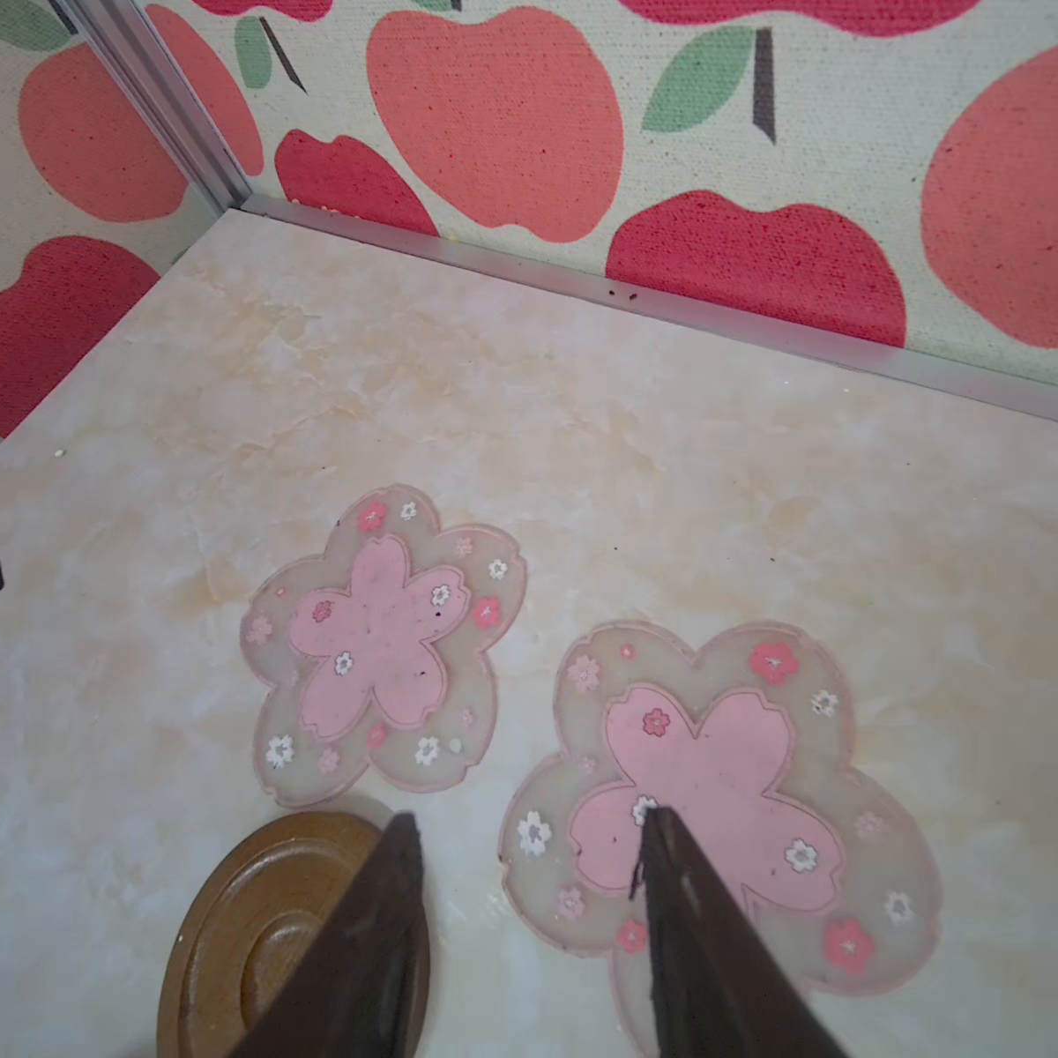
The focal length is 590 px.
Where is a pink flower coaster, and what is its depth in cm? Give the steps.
Location: (372, 629)
Opposite edges: (371, 493), (402, 787)
Size in pixels = sqrt((402 - 371)^2 + (787 - 493)^2) = 296 px
Real size ≈ 14.8 cm
Distance = focal length * real size / size in pixels = 590 * 14.8 / 296 = 29.5 cm
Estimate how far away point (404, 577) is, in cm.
31.0
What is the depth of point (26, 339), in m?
0.495
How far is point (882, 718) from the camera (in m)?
0.231
